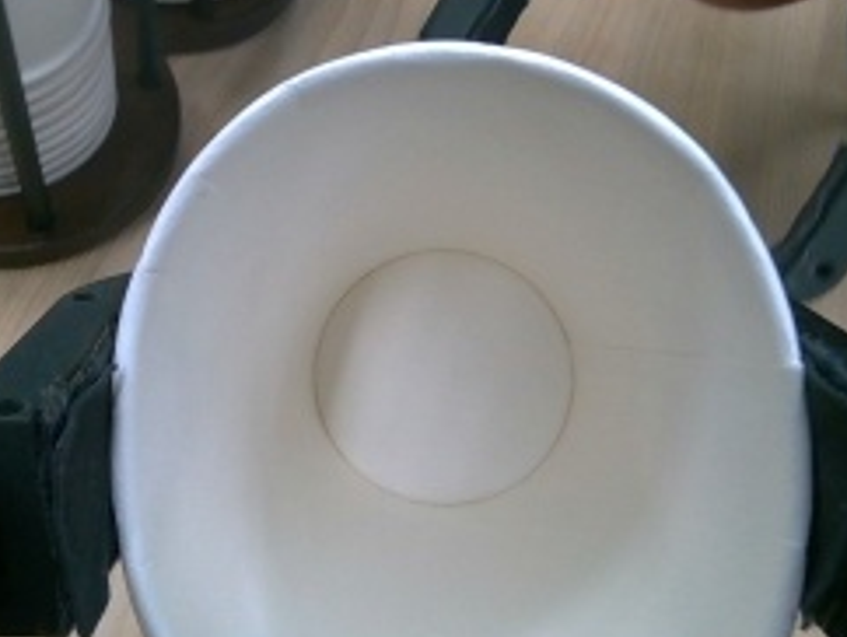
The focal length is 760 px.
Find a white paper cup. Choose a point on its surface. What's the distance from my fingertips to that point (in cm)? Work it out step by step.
Where the fingertips would meet: pixel (407, 325), depth ≈ 11.2 cm
White paper cup: pixel (456, 400), depth ≈ 13.8 cm
Forward = object depth - fingertip depth = 13.8 - 11.2 = 2.6 cm
Right of the fingertips ≈ 1.1 cm
Down from the fingertips ≈ 1.4 cm
Total distance = sqrt(forward^2 + right^2 + down^2) = sqrt(2.6^2 + 1.1^2 + 1.4^2) = 3.2 cm
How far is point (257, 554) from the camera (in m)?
0.096
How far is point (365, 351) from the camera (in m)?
0.140
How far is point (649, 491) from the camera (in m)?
0.096
